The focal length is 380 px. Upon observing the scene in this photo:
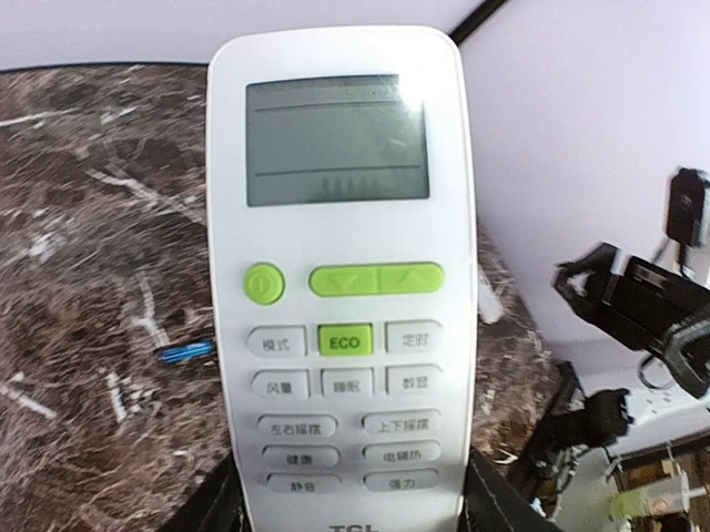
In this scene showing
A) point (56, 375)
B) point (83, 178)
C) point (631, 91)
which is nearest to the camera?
point (56, 375)

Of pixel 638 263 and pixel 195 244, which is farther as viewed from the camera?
pixel 195 244

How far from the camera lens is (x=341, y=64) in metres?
0.070

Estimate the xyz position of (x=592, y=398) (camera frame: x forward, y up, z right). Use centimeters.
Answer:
(48.2, -20.4, 38.4)

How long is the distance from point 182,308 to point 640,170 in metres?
0.750

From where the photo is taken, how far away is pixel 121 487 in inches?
8.50

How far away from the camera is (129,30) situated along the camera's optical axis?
36.7 cm

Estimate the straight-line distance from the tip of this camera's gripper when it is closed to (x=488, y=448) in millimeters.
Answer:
450

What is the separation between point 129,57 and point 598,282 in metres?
0.601

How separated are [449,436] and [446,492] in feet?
0.055

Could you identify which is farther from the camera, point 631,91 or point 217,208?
point 631,91

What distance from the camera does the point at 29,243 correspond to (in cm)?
24.6

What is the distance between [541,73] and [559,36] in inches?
3.58

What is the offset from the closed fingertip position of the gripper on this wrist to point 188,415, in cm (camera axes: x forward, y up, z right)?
(18.1, -6.5, -12.9)

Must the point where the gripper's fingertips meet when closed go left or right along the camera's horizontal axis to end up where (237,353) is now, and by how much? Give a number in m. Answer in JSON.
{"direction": "left", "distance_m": 0.025}

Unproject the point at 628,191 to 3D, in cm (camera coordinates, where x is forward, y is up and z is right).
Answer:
(56.2, 14.1, 52.5)

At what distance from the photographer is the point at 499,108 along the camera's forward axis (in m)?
0.707

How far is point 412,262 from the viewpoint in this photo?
0.075 metres

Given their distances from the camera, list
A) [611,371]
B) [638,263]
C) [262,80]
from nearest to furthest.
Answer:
1. [262,80]
2. [638,263]
3. [611,371]

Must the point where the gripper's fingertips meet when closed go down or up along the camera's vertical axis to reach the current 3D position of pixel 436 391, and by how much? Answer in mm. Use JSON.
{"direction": "up", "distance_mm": 27}

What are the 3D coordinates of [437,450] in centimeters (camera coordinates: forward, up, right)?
(7.9, -4.2, 2.1)

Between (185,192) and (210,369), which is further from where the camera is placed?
(185,192)

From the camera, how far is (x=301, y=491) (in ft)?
0.262

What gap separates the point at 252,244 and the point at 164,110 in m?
0.417

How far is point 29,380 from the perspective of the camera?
20.8cm

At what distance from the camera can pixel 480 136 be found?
29.77 inches

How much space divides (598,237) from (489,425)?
0.428 metres
